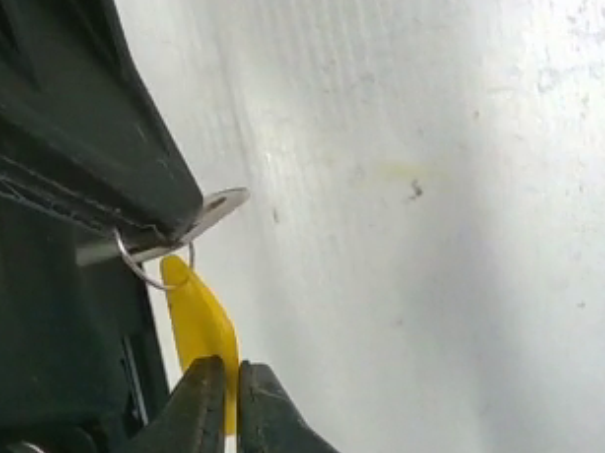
The spot at (383, 121) is how far from the camera (cm)? Answer in JSON. Answer: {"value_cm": 26.7}
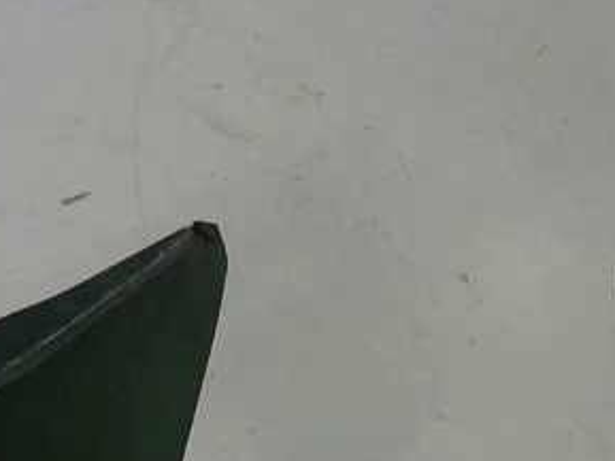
The spot at (550, 228) is how far from the camera (cm)? Answer in JSON. Answer: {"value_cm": 42.7}
